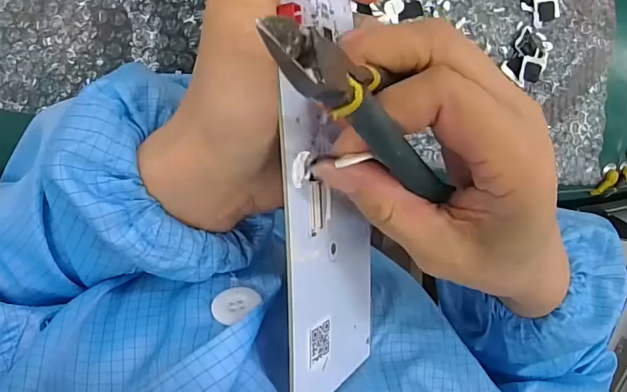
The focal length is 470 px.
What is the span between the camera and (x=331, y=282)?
0.608 feet

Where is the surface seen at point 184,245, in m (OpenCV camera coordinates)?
(-0.049, 0.019, 0.173)

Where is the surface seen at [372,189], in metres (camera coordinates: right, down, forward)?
(0.020, -0.002, 0.157)

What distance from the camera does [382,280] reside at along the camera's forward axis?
251mm

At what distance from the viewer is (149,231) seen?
16.4 centimetres

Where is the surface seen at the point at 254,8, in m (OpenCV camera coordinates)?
(-0.017, -0.058, 0.137)

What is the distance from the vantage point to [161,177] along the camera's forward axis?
0.528 ft

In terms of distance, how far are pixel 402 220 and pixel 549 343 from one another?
0.134m

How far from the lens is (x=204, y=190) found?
165 millimetres

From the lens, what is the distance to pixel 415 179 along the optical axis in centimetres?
15.8

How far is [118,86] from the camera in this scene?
0.167 meters

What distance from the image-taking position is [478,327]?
0.871 feet

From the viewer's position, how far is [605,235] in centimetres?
23.7
